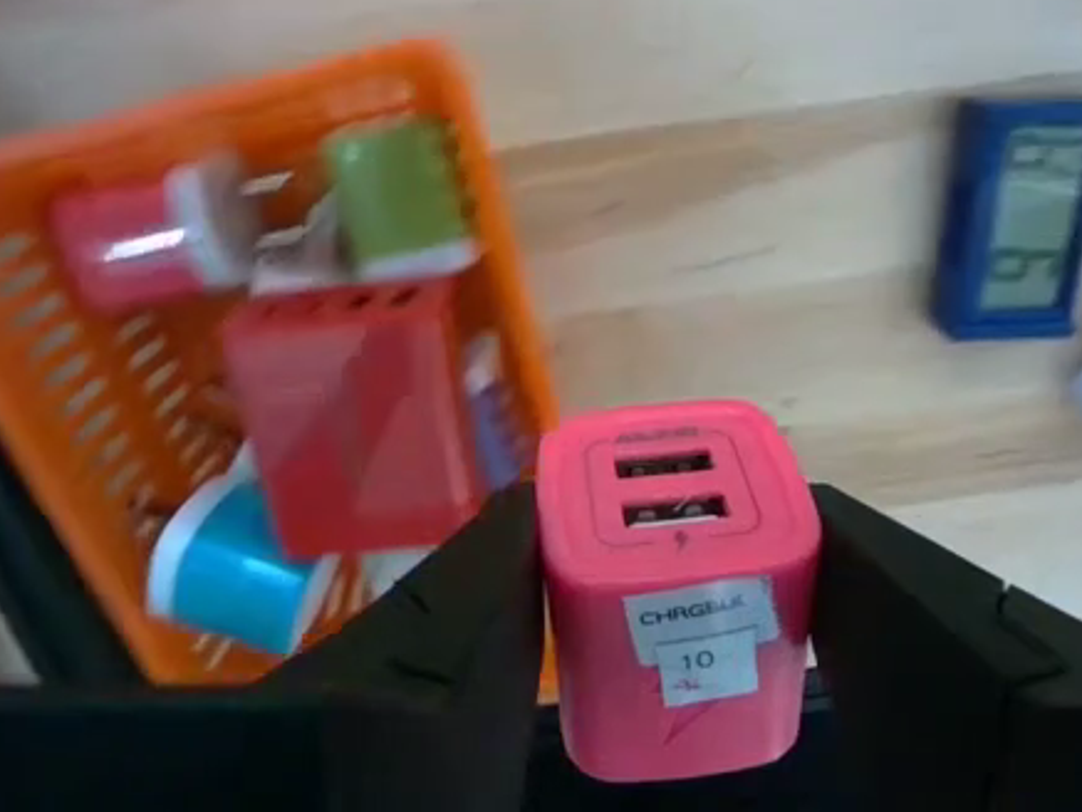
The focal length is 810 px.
Input: In a NumPy image array indexed as img[row, col] with row 0 at the top, is the row index of the red block at [342, 367] smaller than that of the pink charger block at [679, 518]?
A: no
B: yes
Output: B
Input: Suppose you stand behind the camera facing the same way. Which shoulder, left or right, is the red block at [342, 367] farther from?
A: left
B: right
Output: B
Input: Which side edge of the image does the red block at [342, 367] manage to be nearer to than the pink charger block at [679, 518], left or right?
A: left
B: right
Output: A
Input: If the goal is to get the orange tray at [95, 387] farther from the photo's vertical midline, should I tap its right or left side?
A: left
B: right
Output: B
Input: Suppose a person claims the red block at [342, 367] is farther from the lens than the pink charger block at [679, 518]. Is that person right or wrong?
A: right
B: wrong
Output: A
